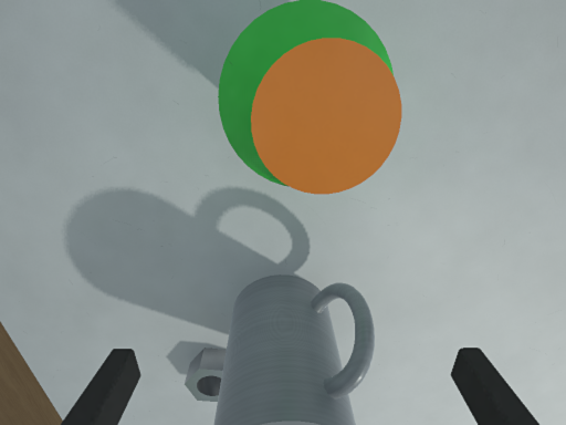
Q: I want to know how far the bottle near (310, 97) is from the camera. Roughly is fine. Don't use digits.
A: Six centimetres.
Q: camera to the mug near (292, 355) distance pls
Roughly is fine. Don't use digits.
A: Sixteen centimetres.
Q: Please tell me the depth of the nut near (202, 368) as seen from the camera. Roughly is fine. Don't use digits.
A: Twenty-four centimetres.
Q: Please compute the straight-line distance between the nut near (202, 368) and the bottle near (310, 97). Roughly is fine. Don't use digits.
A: Twenty-four centimetres.
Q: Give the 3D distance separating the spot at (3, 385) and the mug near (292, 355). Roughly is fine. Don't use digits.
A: Two hundred fourteen centimetres.
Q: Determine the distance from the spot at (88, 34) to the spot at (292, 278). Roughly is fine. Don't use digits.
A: Nineteen centimetres.
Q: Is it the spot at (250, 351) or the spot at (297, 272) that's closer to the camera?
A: The spot at (250, 351).
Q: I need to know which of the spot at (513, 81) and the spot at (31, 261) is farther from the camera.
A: The spot at (31, 261).
